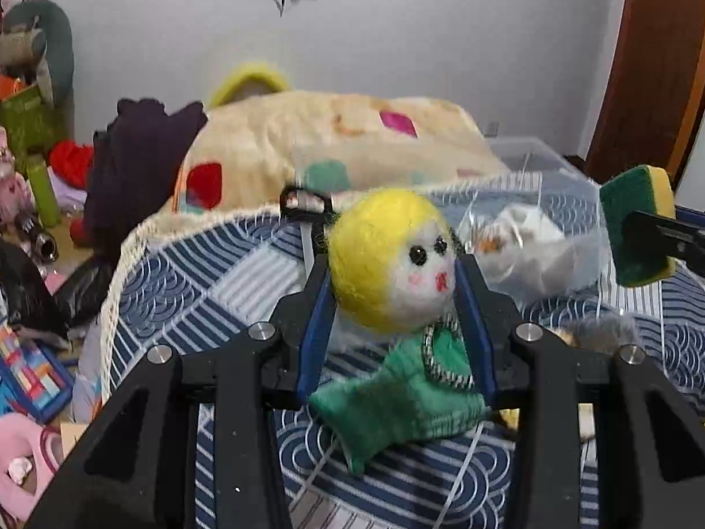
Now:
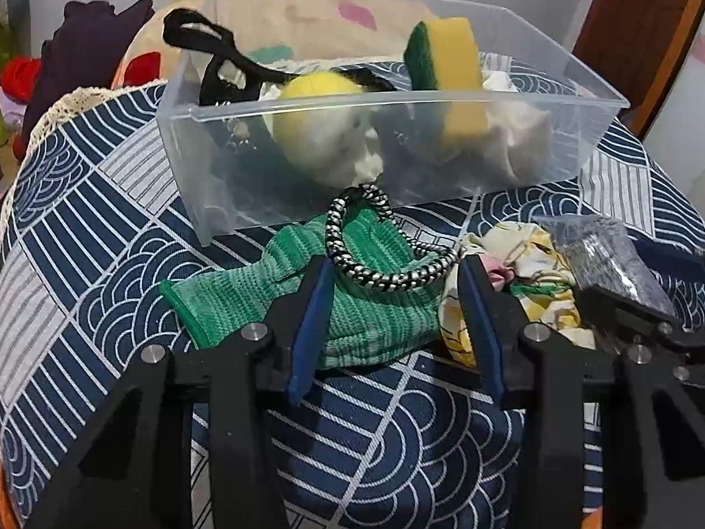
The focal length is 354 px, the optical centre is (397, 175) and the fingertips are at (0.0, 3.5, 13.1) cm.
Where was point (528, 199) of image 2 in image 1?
[558, 306]
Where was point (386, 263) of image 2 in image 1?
[462, 368]
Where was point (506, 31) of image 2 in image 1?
[537, 164]
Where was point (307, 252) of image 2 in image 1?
[412, 367]
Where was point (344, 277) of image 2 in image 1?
[438, 380]
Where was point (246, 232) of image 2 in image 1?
[353, 349]
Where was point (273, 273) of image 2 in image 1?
[390, 382]
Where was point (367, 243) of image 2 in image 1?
[450, 355]
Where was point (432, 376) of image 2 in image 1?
[493, 437]
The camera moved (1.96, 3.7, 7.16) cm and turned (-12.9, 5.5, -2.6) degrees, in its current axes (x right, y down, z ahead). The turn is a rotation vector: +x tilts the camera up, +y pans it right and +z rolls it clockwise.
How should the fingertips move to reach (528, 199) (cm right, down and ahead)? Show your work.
Same point in image 1: (558, 306)
Lens distortion: too large to triangulate
Estimated depth ≈ 21.4 cm
Right of the camera ≈ 8.3 cm
Down from the camera ≈ 1.5 cm
Offset = (right, down, depth) - fingertips = (8.3, 1.5, 21.4) - (0.0, 3.5, 13.1) = (8.3, -2.0, 8.3) cm
Between the fingers? no
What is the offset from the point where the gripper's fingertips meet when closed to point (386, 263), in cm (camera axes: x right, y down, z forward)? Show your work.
Same point in image 1: (462, 368)
Lens distortion: too large to triangulate
Estimated depth ≈ 13.9 cm
Right of the camera = (x - centre x) * depth / focal length = (386 - 397) * 13.9 / 354 = -0.4 cm
Down from the camera = (y - centre y) * depth / focal length = (263 - 175) * 13.9 / 354 = 3.5 cm
Offset = (right, down, depth) - fingertips = (-0.4, 3.5, 13.9) - (0.0, 3.5, 13.1) = (-0.4, 0.0, 0.8) cm
Between the fingers? maybe
